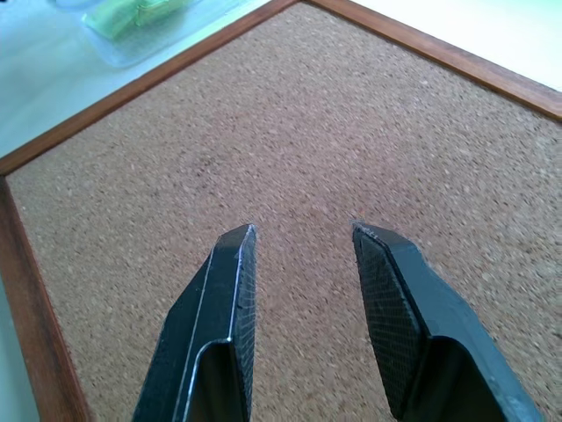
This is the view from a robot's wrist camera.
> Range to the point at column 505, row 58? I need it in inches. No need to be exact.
about 8 inches
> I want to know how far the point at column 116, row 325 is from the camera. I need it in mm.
about 161 millimetres
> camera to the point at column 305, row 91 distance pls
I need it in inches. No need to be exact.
about 9 inches
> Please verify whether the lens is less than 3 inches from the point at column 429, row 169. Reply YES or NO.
NO
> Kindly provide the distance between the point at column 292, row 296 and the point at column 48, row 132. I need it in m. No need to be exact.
about 0.22 metres
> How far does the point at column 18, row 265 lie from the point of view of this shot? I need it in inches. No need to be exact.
about 7 inches
